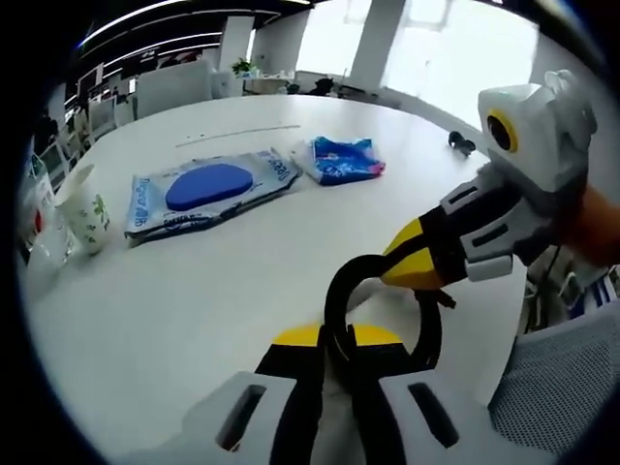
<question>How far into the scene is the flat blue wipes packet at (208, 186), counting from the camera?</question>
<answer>0.202 metres</answer>
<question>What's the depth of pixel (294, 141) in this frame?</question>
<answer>0.359 metres</answer>
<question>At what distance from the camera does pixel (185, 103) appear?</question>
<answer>0.716 metres</answer>
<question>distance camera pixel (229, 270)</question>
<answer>0.152 metres</answer>
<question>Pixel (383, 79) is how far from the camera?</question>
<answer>1.994 metres</answer>
